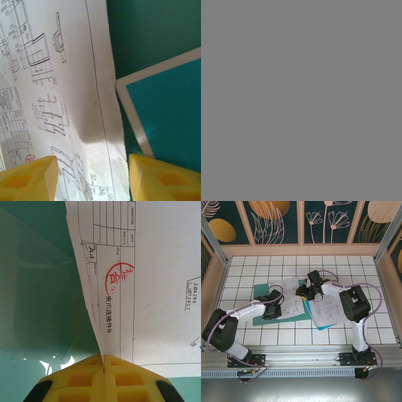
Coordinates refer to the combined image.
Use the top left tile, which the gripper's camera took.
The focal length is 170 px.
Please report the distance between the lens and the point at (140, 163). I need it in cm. 7.8 centimeters
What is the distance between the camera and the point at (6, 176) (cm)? 6.5 centimeters
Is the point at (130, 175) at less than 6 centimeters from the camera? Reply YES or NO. NO
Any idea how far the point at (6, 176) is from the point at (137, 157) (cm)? 6.1 centimeters
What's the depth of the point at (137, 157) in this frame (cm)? 8.4 centimeters
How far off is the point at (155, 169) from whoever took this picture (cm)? 7.2 centimeters
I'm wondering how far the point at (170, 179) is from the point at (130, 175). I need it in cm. 2.3 centimeters
